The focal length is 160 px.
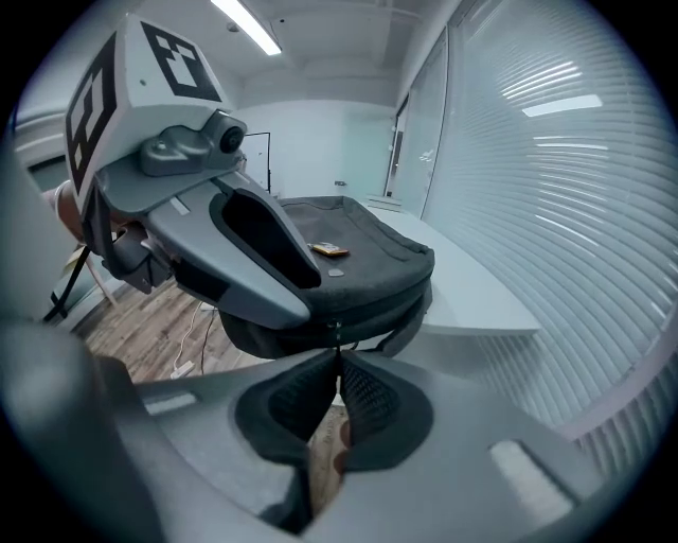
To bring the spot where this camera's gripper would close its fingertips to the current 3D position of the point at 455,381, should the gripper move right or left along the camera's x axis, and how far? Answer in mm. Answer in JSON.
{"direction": "right", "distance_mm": 56}

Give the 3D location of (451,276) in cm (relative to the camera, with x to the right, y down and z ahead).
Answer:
(25.2, 1.3, 31.9)

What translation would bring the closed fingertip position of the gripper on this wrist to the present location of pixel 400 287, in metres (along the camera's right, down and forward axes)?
(0.065, -0.036, 0.040)

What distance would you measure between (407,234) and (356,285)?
1.690 feet

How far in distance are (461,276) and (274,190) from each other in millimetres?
3459

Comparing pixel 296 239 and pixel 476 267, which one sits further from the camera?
pixel 476 267

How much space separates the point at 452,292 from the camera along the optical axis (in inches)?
10.28

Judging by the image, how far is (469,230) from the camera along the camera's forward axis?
1.695ft

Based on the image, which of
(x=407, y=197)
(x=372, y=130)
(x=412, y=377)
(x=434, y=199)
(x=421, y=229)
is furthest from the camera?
(x=372, y=130)

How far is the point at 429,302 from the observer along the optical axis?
0.656 feet

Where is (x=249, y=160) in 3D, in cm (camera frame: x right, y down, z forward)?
(-146.8, -177.1, 207.2)

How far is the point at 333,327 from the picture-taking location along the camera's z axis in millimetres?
121

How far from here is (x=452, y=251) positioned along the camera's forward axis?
0.484m

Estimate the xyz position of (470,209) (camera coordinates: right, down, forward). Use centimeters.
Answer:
(51.9, -24.3, 51.0)

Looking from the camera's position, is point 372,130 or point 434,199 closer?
point 434,199

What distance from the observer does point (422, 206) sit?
95.7 cm

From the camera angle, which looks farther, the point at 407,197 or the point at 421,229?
the point at 407,197

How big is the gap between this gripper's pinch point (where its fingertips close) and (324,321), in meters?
0.019

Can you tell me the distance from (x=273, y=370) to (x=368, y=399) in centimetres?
5.0

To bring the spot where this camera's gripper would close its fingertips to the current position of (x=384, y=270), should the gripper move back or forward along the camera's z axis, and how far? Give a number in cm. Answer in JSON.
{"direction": "forward", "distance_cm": 10.7}

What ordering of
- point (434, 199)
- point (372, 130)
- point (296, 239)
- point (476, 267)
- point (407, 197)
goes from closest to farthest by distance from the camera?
point (296, 239), point (476, 267), point (434, 199), point (407, 197), point (372, 130)

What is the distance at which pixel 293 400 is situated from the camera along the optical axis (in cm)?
6.1

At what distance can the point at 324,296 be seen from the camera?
4.71 inches

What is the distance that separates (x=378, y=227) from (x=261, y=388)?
1.162 ft

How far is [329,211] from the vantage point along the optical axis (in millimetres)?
410

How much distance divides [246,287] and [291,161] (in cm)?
339.3

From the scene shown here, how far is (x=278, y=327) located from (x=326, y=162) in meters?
3.193
